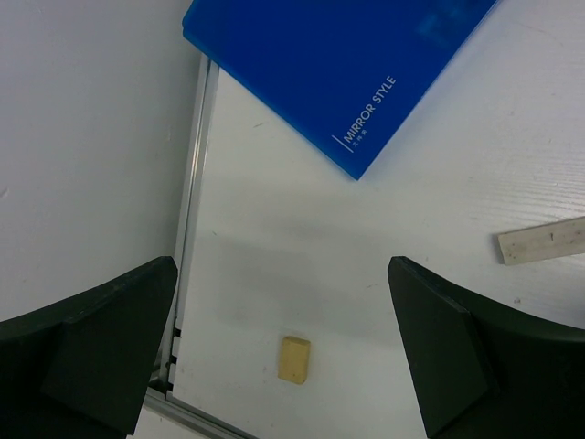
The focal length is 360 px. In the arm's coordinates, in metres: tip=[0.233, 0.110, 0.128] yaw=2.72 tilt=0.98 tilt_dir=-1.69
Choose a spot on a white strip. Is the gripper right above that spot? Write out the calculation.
White strip: at (558, 240)
Going straight down, the gripper lands at: (358, 250)
Error right in the image: about 0.123 m
Error up in the image: about 0.008 m
Image right, in the arm's axes = (cos(yaw), sin(yaw)) = (cos(2.72), sin(2.72)) = (-0.912, 0.409)
Image up, in the arm's axes = (-sin(yaw), cos(yaw)) = (-0.409, -0.912)
Move = error right * image right + error up * image up = 0.123 * (-0.912, 0.409) + 0.008 * (-0.409, -0.912) = (-0.115, 0.043) m
Goal = tip + move = (0.233, 0.110) + (-0.115, 0.043) = (0.118, 0.153) m
Length of the move = sqrt((-0.115)^2 + 0.043^2) = 0.123 m
Lined up (within 0.02 m)? 0.123 >= 0.02, so no
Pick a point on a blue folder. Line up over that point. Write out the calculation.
Blue folder: at (344, 68)
Going straight down, the gripper lands at: (358, 250)
Error right in the image: about -0.006 m
Error up in the image: about 0.135 m
Image right, in the arm's axes = (cos(yaw), sin(yaw)) = (cos(2.72), sin(2.72)) = (-0.912, 0.409)
Image up, in the arm's axes = (-sin(yaw), cos(yaw)) = (-0.409, -0.912)
Move = error right * image right + error up * image up = -0.006 * (-0.912, 0.409) + 0.135 * (-0.409, -0.912) = (-0.050, -0.126) m
Goal = tip + move = (0.233, 0.110) + (-0.050, -0.126) = (0.183, -0.016) m
Length of the move = sqrt((-0.050)^2 + (-0.126)^2) = 0.136 m
Lined up before moving (within 0.02 m)? 0.136 >= 0.02, so no
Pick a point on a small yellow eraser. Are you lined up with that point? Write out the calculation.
Small yellow eraser: at (295, 349)
Going straight down, the gripper lands at: (358, 250)
Error right in the image: about -0.049 m
Error up in the image: about -0.078 m
Image right, in the arm's axes = (cos(yaw), sin(yaw)) = (cos(2.72), sin(2.72)) = (-0.912, 0.409)
Image up, in the arm's axes = (-sin(yaw), cos(yaw)) = (-0.409, -0.912)
Move = error right * image right + error up * image up = -0.049 * (-0.912, 0.409) + (-0.078) * (-0.409, -0.912) = (0.077, 0.051) m
Goal = tip + move = (0.233, 0.110) + (0.077, 0.051) = (0.310, 0.161) m
Length of the move = sqrt(0.077^2 + 0.051^2) = 0.092 m
Lined up (within 0.02 m)? 0.092 >= 0.02, so no
